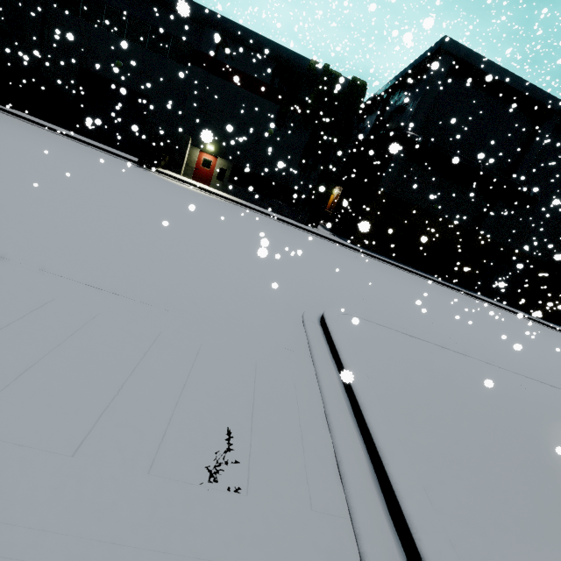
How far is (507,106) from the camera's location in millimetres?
21969

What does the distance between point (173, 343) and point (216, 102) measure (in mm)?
22316

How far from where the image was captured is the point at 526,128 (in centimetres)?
2255

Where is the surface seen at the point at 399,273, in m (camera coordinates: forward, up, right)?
(20.66, 0.55, 8.75)

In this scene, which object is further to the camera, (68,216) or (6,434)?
(68,216)

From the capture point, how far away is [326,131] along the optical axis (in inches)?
852

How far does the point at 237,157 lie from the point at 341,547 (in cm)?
2343

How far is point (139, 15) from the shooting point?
1894cm

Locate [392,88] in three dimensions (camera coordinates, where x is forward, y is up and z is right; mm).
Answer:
(28312, 19332, 11281)

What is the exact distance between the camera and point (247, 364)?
396 cm

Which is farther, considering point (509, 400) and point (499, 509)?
point (509, 400)

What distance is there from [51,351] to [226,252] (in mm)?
5940

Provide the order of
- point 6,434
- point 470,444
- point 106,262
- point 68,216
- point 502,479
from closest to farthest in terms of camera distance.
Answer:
point 6,434, point 502,479, point 470,444, point 106,262, point 68,216

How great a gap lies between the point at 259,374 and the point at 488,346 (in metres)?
10.4

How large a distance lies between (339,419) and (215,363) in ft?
5.72

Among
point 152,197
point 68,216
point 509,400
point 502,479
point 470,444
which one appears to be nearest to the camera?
point 502,479

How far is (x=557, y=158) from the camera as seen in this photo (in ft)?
76.7

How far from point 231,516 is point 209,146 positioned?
23.5 m

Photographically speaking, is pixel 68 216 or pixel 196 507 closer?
pixel 196 507

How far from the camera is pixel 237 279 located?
22.6ft

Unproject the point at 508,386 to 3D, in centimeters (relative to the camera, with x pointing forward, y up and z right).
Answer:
(649, -244, 529)

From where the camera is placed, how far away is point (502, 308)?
2475 centimetres

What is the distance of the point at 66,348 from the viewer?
3027 mm
